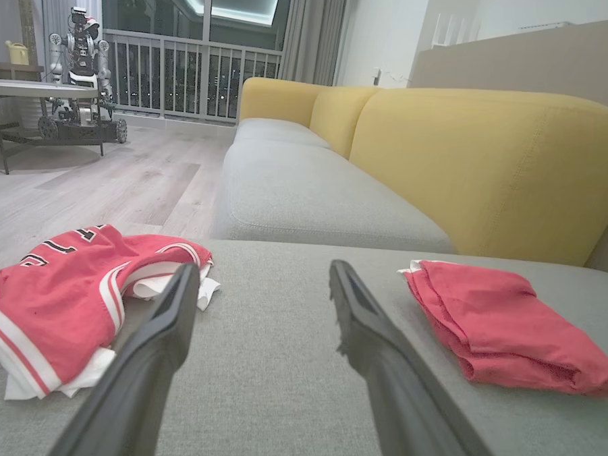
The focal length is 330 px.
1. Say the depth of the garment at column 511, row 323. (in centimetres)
34.7 centimetres or so.
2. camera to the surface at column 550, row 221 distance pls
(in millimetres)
Somewhere near 795 millimetres.
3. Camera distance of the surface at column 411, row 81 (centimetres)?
Roughly 196.6 centimetres.
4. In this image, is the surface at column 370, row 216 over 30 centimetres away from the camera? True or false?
True
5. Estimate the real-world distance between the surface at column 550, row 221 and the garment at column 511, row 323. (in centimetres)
It's about 57.6 centimetres.
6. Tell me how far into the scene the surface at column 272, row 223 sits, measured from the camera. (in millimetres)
The depth is 720 millimetres.
